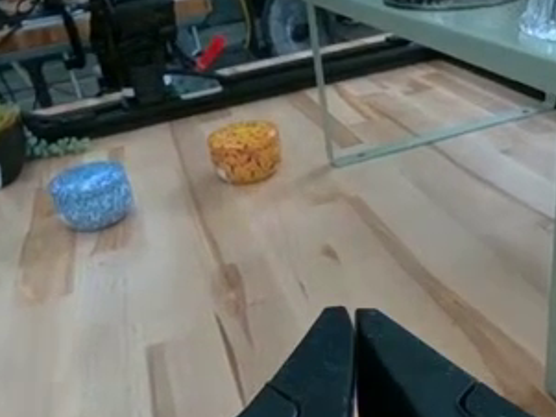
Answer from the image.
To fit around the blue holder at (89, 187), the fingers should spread 6.0 cm.
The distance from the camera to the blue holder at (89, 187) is 46.6 cm.
